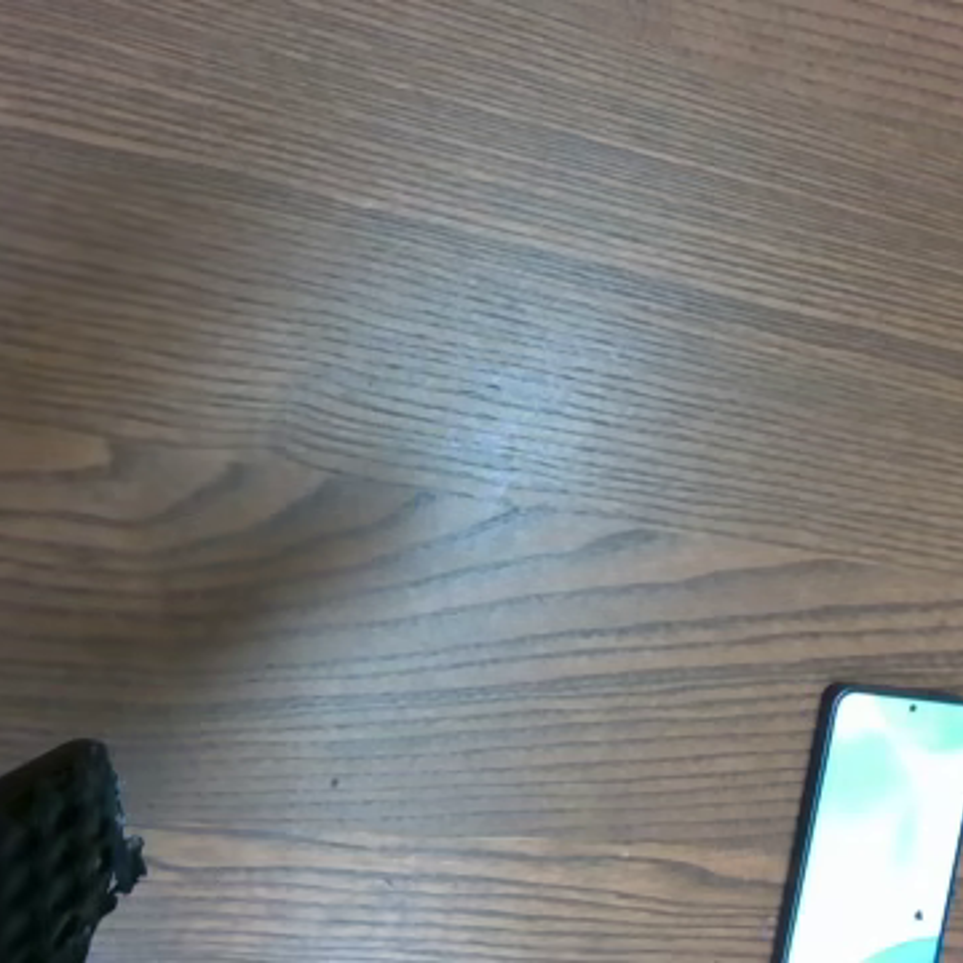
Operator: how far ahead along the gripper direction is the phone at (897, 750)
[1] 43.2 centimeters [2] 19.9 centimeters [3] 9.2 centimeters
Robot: 2
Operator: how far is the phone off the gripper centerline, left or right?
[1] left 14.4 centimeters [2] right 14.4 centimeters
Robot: 2
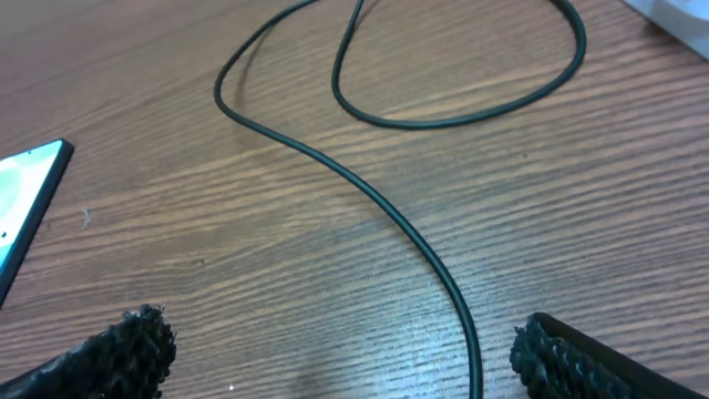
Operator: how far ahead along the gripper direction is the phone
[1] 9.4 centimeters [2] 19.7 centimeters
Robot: 2
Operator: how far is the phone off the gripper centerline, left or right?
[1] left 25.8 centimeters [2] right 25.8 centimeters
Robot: 1
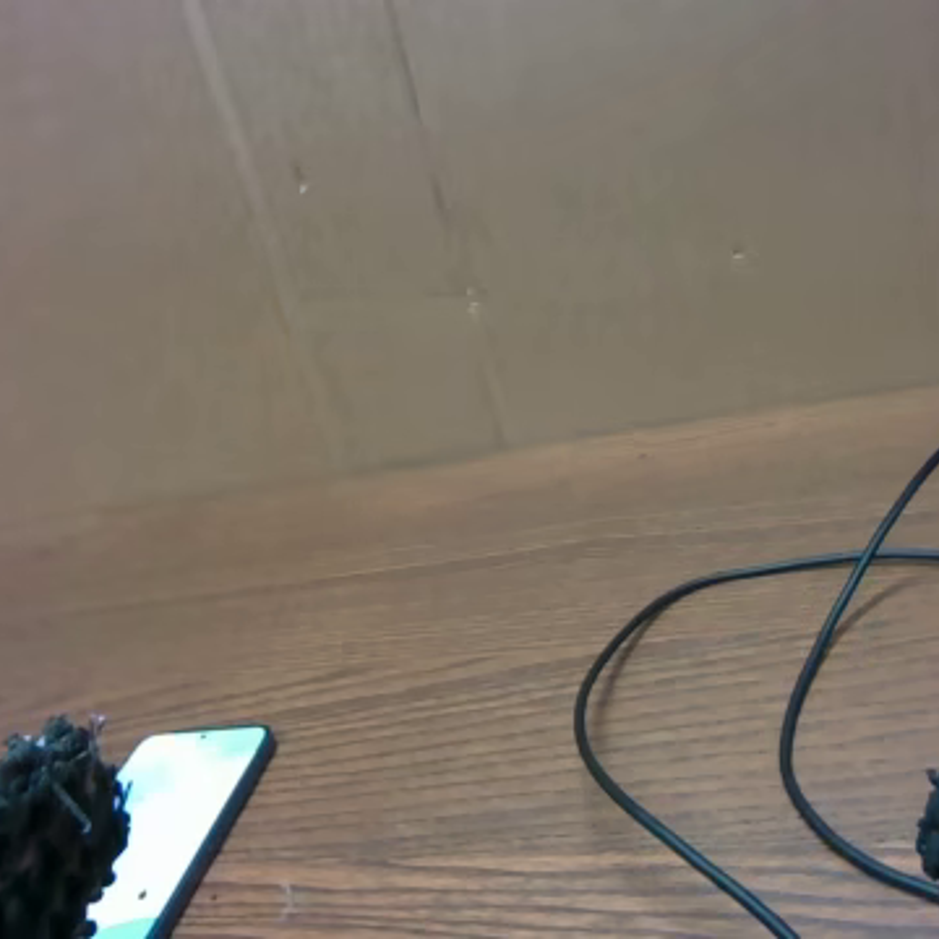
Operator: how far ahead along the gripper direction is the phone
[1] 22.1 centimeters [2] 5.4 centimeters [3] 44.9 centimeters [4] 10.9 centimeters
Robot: 1
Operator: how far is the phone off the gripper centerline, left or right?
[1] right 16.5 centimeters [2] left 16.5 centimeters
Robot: 2
